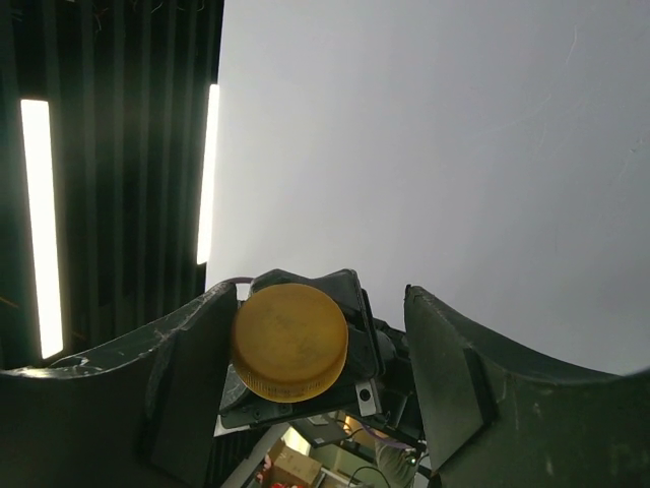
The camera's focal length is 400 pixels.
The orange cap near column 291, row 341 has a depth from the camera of 12.8 cm.
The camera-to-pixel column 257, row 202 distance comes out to 86.9 cm.
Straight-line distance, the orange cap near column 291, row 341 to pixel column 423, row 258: 65.1 cm.
